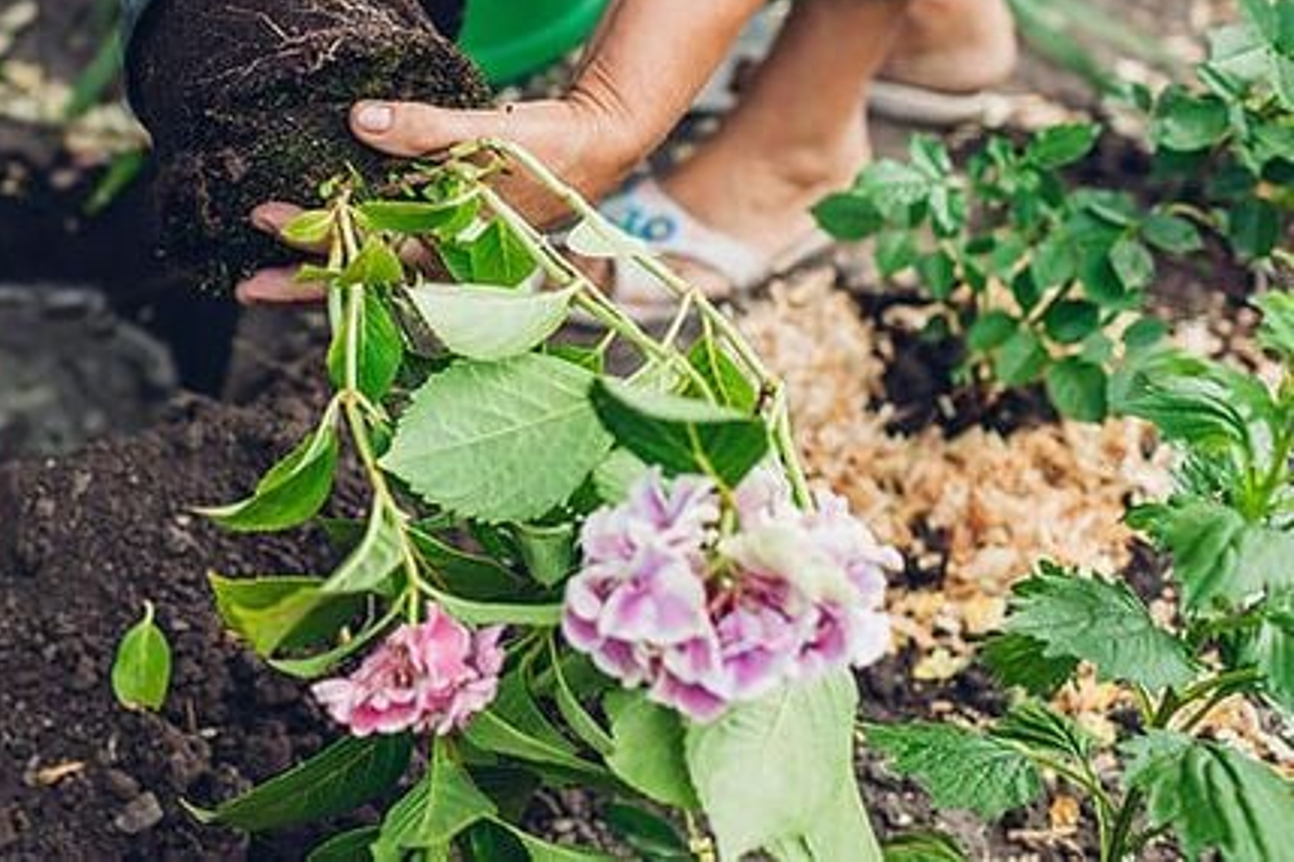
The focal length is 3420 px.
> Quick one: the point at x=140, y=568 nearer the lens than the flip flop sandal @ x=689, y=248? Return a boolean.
true
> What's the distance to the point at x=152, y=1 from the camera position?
~5.3ft
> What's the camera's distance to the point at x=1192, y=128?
~5.9ft
